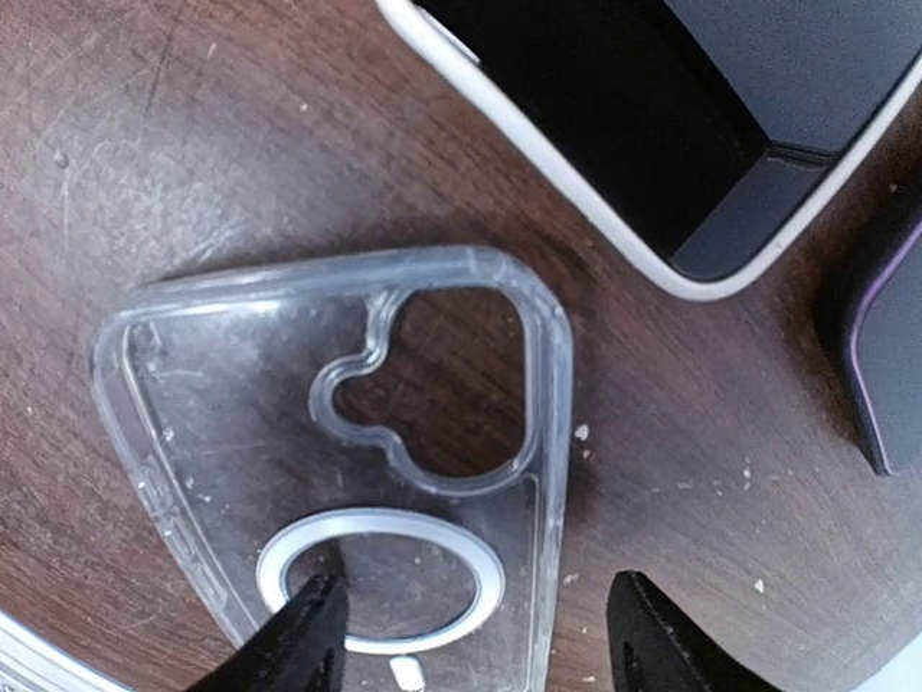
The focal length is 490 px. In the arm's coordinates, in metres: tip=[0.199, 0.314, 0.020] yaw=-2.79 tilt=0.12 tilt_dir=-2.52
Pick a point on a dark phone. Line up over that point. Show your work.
Dark phone: pixel (869, 306)
Going straight down, the gripper lands at: (470, 571)
Gap right in the picture ~ 0.080 m
Gap up in the picture ~ 0.061 m
Picture right, in the arm's axes = (cos(yaw), sin(yaw)) = (cos(-2.79), sin(-2.79)) = (-0.939, -0.344)
Picture up, in the arm's axes = (-sin(yaw), cos(yaw)) = (0.344, -0.939)
Move = gap right * picture right + gap up * picture up = 0.080 * (-0.939, -0.344) + 0.061 * (0.344, -0.939) = (-0.054, -0.085) m
Target = tip + move = (0.199, 0.314) + (-0.054, -0.085) = (0.145, 0.229) m
Length of the move = sqrt((-0.054)**2 + (-0.085)**2) = 0.101 m
Lined up before the move (within 0.02 m)? 0.101 >= 0.02, so no
